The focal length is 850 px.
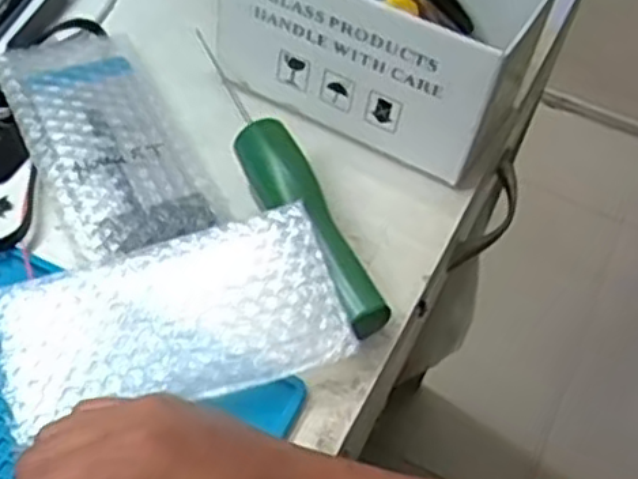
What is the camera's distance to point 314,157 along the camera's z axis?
1.641 feet

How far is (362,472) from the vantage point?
1.192ft

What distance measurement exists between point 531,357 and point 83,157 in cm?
108.4

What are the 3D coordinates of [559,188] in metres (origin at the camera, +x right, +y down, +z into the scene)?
(0.418, -0.088, 1.528)

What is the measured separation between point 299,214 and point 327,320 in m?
0.059

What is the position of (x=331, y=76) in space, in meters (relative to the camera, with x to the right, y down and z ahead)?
(0.007, -0.096, 0.511)

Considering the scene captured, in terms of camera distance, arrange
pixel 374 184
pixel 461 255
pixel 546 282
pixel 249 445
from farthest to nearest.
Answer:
pixel 546 282
pixel 461 255
pixel 374 184
pixel 249 445

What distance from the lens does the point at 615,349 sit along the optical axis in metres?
1.400

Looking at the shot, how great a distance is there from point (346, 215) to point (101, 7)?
246 millimetres

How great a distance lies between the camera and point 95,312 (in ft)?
1.367

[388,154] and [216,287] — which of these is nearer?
[216,287]

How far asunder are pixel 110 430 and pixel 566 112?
1.469 metres

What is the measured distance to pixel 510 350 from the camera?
143.1 centimetres

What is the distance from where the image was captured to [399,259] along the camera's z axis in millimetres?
484

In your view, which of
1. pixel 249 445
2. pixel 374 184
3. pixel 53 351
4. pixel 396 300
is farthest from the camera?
pixel 374 184

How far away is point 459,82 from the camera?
0.468 metres

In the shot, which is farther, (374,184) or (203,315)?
(374,184)

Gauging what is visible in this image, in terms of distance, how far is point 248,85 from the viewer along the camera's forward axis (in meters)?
0.544

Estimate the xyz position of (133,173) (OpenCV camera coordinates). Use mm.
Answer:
(-106, -38, 484)

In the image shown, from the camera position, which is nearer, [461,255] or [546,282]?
[461,255]

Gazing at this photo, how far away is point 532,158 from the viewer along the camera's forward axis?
1546 millimetres

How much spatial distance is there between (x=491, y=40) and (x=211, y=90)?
0.181 m

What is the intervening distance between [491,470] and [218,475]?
971 mm
